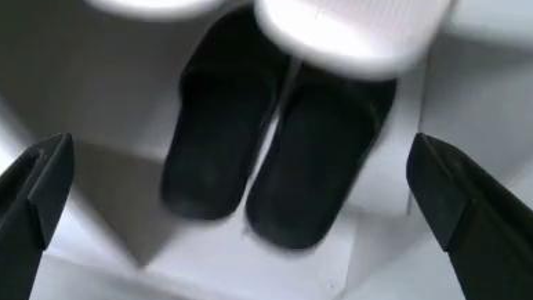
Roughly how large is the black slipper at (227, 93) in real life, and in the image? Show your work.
Actual size ~ 20.9 cm
Endpoints: (186, 218), (253, 16)
Size in pixels = sqrt((253 - 186)**2 + (218 - 16)**2) = 213 px
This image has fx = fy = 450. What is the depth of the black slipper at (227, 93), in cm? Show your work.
Depth = focal length * actual size / size in pixels = 450 * 20.9 / 213 = 44.2 cm
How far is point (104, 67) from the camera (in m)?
0.482
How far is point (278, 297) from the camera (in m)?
0.616
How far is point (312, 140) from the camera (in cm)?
41.0
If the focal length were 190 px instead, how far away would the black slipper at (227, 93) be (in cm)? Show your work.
Depth = focal length * actual size / size in pixels = 190 * 20.9 / 213 = 18.6 cm
